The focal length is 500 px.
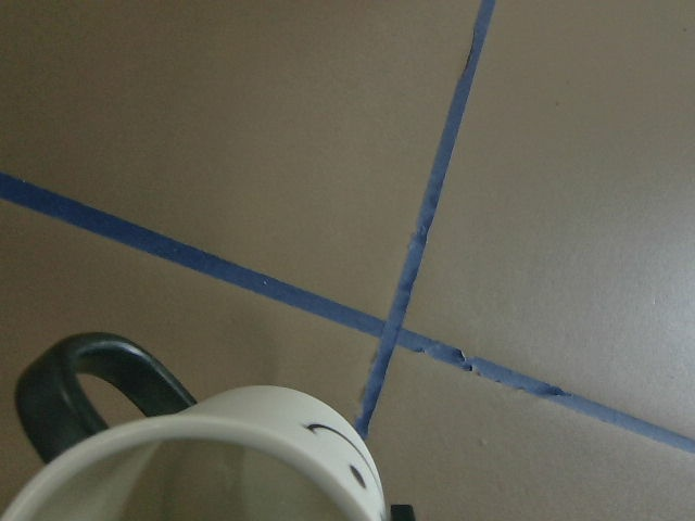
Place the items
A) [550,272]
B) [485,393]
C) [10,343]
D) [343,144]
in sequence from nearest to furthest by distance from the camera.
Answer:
[10,343]
[343,144]
[485,393]
[550,272]

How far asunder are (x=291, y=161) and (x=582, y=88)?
22.5cm

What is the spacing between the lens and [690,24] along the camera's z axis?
0.412 m

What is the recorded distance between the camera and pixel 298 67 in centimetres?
25.7

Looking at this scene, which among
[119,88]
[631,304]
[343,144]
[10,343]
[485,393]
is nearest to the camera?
[10,343]

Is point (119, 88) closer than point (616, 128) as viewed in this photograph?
Yes

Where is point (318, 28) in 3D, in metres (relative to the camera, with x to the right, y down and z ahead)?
(-0.015, -0.122, 0.264)

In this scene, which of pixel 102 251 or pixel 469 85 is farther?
pixel 469 85

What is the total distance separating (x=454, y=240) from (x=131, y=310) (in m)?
0.176

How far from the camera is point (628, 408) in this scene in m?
0.349

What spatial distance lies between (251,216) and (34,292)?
0.313ft

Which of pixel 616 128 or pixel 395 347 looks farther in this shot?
pixel 616 128

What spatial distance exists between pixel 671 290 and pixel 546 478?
0.582 feet

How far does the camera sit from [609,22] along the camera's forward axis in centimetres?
36.6

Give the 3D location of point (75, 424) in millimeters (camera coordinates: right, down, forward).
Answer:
(-60, 36, 110)

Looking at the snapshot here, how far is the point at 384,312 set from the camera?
0.271 metres

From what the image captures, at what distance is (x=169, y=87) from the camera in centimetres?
22.9

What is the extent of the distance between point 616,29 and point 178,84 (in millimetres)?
320

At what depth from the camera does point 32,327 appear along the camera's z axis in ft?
0.658

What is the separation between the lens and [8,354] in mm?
197

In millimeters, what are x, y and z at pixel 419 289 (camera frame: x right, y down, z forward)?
(40, 15, 281)

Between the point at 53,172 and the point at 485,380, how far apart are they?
0.246m

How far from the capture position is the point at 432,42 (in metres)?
0.295
